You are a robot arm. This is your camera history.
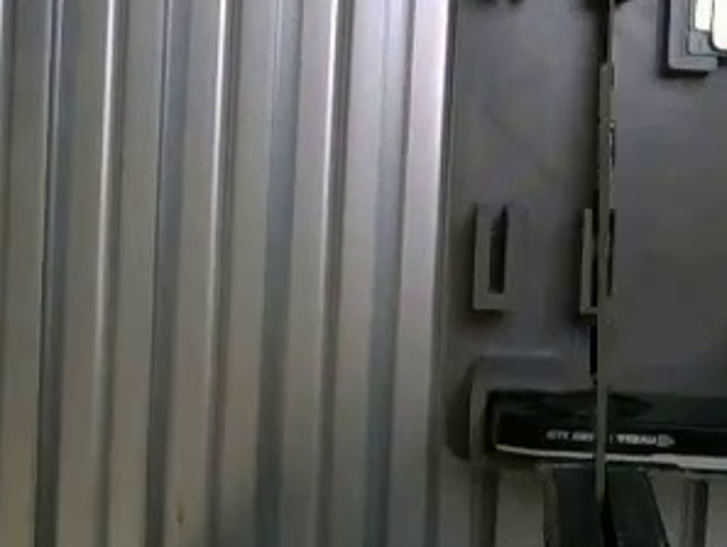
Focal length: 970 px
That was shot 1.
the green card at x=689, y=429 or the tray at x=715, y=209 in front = green card
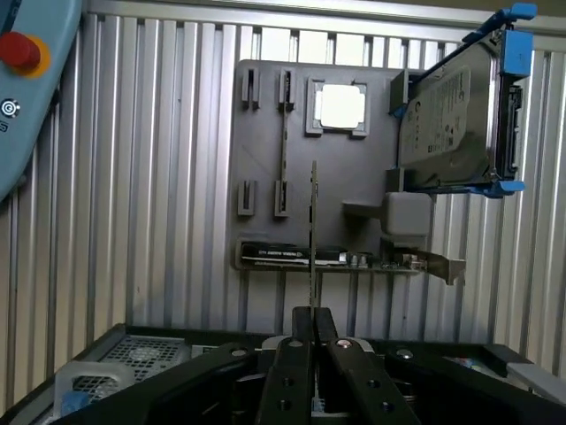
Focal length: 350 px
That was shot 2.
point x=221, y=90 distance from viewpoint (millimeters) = 363
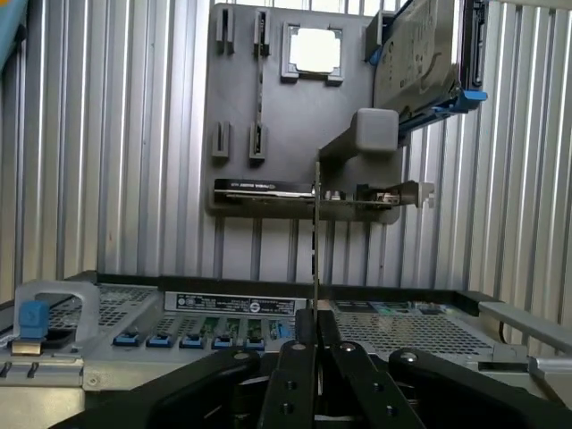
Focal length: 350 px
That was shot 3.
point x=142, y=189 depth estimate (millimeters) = 361
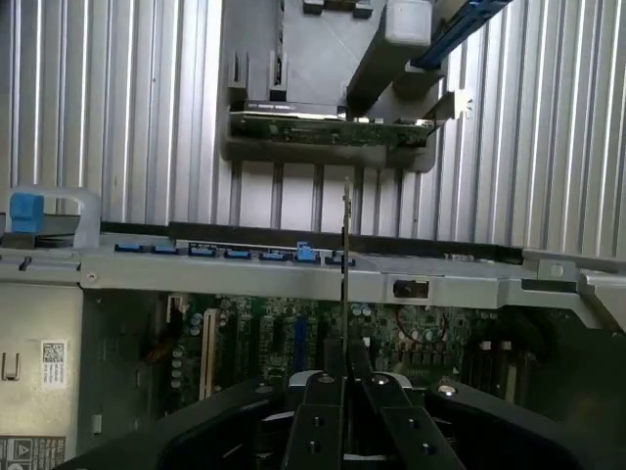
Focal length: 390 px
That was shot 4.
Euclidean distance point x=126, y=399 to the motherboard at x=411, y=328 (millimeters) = 248
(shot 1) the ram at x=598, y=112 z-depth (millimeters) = 332
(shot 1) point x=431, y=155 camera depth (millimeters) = 350
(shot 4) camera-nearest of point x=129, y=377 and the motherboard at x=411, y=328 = point x=129, y=377
